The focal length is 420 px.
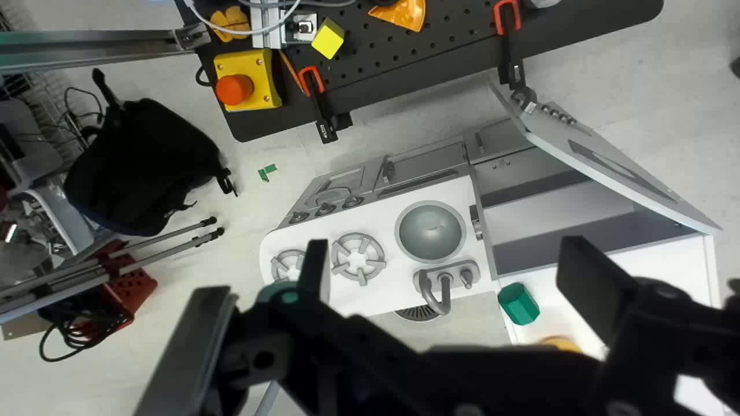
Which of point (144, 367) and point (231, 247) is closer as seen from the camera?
point (231, 247)

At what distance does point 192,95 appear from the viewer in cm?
142.7

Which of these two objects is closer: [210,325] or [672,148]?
[210,325]

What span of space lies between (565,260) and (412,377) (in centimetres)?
10.3

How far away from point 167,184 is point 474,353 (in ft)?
4.687

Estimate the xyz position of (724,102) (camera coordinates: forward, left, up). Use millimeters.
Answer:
(1186, -988, 298)

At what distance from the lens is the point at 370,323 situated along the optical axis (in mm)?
97

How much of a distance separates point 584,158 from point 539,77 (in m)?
0.855

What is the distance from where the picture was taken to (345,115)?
66.9cm

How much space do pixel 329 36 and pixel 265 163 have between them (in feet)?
3.237

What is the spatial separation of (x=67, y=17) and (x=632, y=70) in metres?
1.750

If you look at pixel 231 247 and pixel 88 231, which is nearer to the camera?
pixel 88 231

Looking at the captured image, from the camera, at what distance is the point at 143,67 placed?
1.411 m

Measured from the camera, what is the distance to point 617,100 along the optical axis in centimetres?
123.9

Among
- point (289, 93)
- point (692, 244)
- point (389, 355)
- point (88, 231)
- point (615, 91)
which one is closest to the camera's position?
point (389, 355)

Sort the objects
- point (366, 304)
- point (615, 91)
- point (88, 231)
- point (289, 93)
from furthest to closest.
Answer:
point (88, 231) → point (615, 91) → point (366, 304) → point (289, 93)

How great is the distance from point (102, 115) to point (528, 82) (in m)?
1.443

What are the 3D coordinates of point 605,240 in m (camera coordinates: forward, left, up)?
(0.565, -0.312, -0.042)

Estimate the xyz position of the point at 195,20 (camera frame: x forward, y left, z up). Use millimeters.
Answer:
(568, 233, 253)

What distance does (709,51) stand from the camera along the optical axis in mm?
1144

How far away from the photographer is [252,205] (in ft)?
5.156

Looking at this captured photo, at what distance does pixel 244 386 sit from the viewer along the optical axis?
0.370 ft

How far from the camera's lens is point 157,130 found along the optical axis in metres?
1.428
